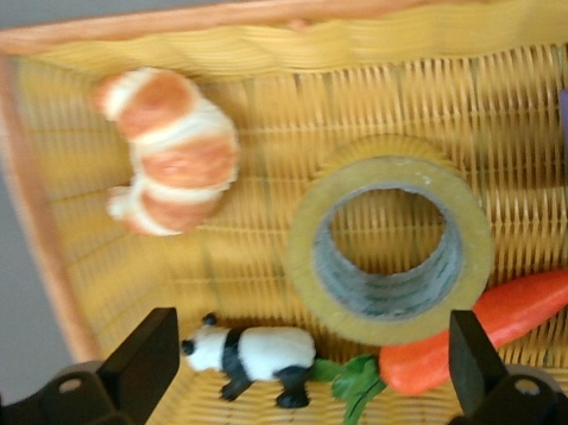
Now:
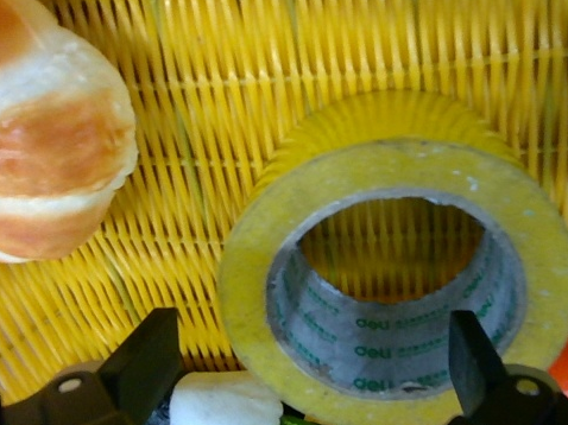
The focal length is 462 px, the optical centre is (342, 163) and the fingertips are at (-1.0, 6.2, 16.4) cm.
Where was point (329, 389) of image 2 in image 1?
[349, 313]
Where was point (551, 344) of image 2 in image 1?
[479, 280]
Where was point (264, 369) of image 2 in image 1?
[309, 299]
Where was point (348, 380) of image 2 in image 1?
[360, 309]
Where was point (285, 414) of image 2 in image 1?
[317, 357]
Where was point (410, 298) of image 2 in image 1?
[401, 272]
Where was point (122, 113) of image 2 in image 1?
[234, 145]
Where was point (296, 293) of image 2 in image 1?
[329, 259]
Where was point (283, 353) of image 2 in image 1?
[321, 287]
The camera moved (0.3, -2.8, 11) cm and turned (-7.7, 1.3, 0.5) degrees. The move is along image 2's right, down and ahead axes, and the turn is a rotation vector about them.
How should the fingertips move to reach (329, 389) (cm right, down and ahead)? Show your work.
Match in image 1: (349, 313)
Lens distortion: small
Without the rotation = (349, 313) rotated by (7.7, -1.3, -0.5) degrees = (339, 247)
Shift in y = 247 - 389 = -142 px
Pixels from centre = 247 - 163 = 84 px
Depth = (focal length * move down - pixels from centre * move ahead) / shift = (462 * (-2.8) - 84 * 11) / (-142) = (-1293.6 - 924) / (-142) = -2217.6 / (-142) = 15.6 cm
Right of the camera = (x - centre x) * depth / focal length = (329 - 342) * 15.6 / 462 = -0.4 cm
Down from the camera = (y - centre y) * depth / focal length = (389 - 163) * 15.6 / 462 = 7.6 cm
From the fingertips = (right, down, depth) - fingertips = (-0.4, 7.6, 15.6) - (-1.0, 6.2, 16.4) = (0.6, 1.4, -0.8) cm
Would the fingertips close on that exact spot? maybe
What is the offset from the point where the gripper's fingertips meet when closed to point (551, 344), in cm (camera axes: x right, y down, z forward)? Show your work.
Match in image 1: (479, 280)
Lens distortion: small
Without the rotation = (479, 280) rotated by (7.7, -1.3, -0.5) degrees = (465, 214)
Shift in y = 214 - 344 = -130 px
Pixels from centre = 214 - 163 = 51 px
Depth = (focal length * move down - pixels from centre * move ahead) / shift = (462 * (-2.8) - 51 * 11) / (-130) = (-1293.6 - 561) / (-130) = -1854.6 / (-130) = 14.3 cm
Right of the camera: about 6.5 cm
Down from the camera: about 5.7 cm
From the fingertips = (right, down, depth) - fingertips = (6.5, 5.7, 14.3) - (-1.0, 6.2, 16.4) = (7.5, -0.5, -2.1) cm
Would the fingertips close on that exact spot? no
